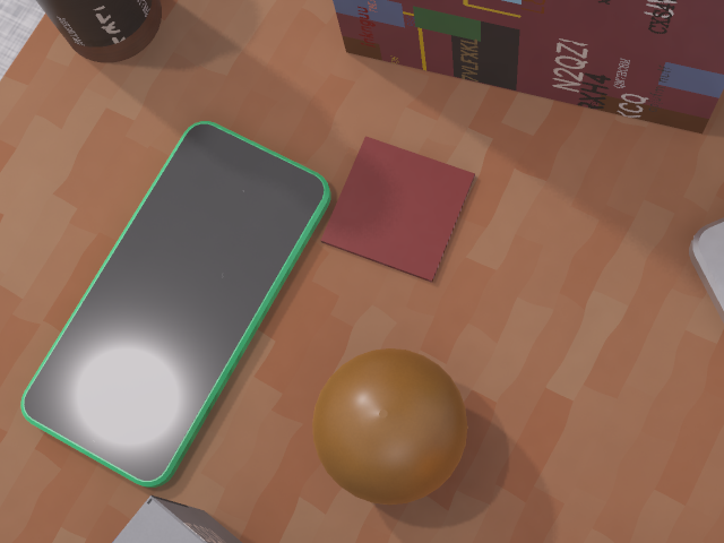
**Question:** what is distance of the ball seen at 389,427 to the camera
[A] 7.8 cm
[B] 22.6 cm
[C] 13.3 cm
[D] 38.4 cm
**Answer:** D

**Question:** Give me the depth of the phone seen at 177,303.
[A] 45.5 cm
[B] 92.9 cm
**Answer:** A

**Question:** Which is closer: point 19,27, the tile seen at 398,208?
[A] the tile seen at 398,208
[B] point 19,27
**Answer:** A

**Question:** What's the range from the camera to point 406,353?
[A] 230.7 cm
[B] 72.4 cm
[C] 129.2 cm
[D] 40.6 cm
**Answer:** D

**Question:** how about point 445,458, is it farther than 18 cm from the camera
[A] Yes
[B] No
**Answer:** A

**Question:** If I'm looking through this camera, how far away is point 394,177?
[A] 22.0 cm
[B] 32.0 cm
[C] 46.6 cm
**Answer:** C

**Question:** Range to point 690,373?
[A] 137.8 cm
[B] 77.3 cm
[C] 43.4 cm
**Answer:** C

